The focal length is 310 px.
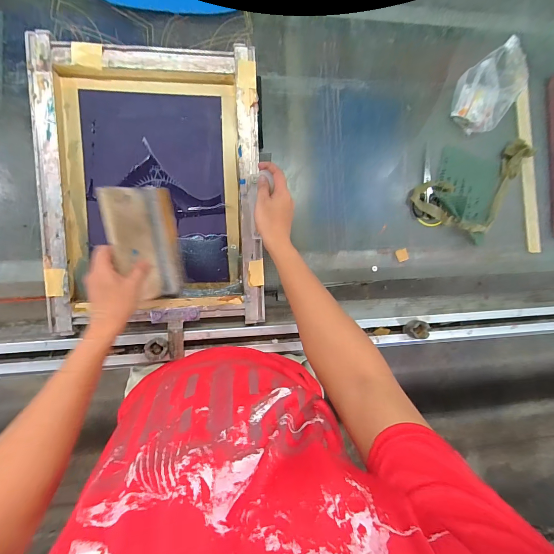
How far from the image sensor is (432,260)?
66.8cm

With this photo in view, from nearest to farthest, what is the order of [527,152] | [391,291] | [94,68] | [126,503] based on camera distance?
[126,503] → [94,68] → [527,152] → [391,291]

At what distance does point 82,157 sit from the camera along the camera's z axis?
540 millimetres

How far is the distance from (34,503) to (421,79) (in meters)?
0.927

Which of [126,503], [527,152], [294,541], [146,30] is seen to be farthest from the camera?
[527,152]

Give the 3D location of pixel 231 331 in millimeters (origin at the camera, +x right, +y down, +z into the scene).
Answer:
(-86, 104, 583)

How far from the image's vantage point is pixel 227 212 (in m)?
0.582

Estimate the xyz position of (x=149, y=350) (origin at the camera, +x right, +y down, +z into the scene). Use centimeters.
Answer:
(-22.1, 12.6, 53.2)

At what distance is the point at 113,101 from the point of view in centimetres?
53.3

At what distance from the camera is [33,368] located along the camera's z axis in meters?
0.526

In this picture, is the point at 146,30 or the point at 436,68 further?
the point at 436,68

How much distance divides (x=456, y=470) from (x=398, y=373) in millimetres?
1354

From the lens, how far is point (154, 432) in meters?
0.277

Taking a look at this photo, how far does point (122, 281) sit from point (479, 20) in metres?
0.920

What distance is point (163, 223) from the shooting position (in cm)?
53.6

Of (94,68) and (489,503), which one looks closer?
(489,503)

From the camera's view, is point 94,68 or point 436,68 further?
point 436,68

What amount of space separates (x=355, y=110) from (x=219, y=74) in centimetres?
28.5

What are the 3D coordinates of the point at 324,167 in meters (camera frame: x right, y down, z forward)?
(0.099, -0.229, 0.642)

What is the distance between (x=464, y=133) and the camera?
671mm

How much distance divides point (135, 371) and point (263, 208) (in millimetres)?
390

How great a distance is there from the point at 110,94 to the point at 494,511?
0.719 m

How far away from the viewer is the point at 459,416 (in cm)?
142.8
